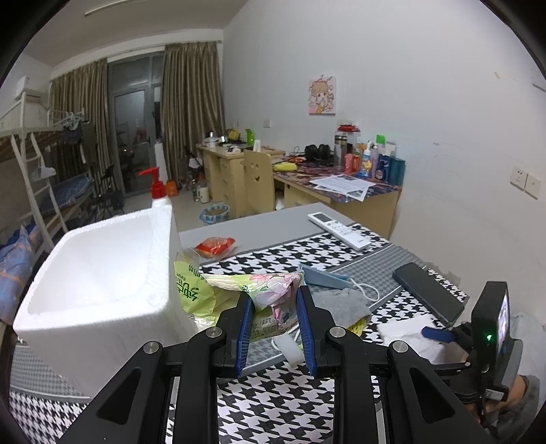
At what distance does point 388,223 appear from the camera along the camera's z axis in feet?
3.60

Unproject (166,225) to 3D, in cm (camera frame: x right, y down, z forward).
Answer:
(-11.0, -1.3, 19.3)

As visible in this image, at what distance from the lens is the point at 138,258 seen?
236mm

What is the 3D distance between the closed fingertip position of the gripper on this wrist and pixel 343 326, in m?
0.16

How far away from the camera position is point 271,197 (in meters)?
1.16

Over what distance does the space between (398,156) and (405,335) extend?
41.84 inches

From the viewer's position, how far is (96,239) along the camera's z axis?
0.20m

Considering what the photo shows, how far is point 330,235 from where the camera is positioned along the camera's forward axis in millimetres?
504

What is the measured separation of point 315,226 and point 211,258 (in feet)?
0.91

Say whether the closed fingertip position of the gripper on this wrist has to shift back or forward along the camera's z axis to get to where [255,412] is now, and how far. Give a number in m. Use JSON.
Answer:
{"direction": "forward", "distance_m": 0.039}

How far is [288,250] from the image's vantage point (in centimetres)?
44.7

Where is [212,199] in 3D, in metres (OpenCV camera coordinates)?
(-0.863, -0.527, 2.781)

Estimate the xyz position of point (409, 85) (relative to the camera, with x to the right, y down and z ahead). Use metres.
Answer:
(0.715, -0.811, 0.718)

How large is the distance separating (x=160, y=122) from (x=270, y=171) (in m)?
3.18

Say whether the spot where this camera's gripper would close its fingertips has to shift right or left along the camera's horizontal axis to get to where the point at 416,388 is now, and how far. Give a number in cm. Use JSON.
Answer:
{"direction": "right", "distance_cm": 5.1}

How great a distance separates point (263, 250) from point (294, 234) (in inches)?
3.91

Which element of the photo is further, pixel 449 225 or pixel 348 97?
pixel 348 97

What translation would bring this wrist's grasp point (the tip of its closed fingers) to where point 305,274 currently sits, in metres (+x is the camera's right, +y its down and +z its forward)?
(0.050, 0.023, 0.203)

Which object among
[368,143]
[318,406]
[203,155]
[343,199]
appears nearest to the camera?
[318,406]

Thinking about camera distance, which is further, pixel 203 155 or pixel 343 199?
pixel 203 155

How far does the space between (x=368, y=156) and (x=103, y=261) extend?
124.0 cm

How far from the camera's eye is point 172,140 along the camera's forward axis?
302.3cm

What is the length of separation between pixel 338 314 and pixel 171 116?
3.81 meters

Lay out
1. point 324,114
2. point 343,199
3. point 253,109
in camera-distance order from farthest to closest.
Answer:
point 253,109 → point 324,114 → point 343,199

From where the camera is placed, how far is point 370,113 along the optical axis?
101.7 cm

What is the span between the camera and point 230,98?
2.82 metres

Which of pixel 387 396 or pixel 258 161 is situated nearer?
pixel 387 396
